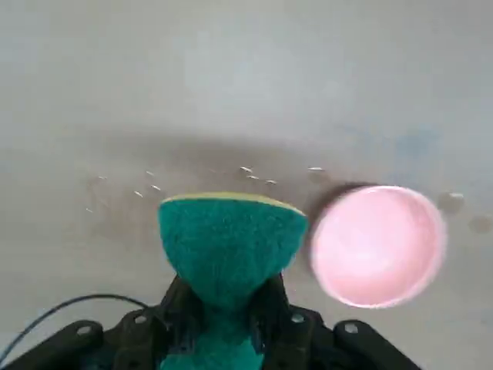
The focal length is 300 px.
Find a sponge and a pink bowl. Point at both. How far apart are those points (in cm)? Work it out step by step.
Sponge: at (228, 240), depth ≈ 12.0 cm
Pink bowl: at (379, 239), depth ≈ 34.2 cm
Gap in the image plane ≈ 16.3 cm
Depth gap = 34.2 − 12.0 = 22.2 cm
Straight-line distance = √(gap in the image plane² + depth gap²) = √(16.3² + 22.2²) = 27.5 cm
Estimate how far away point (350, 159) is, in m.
0.34
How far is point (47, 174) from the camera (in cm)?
33.2
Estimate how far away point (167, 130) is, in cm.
32.4
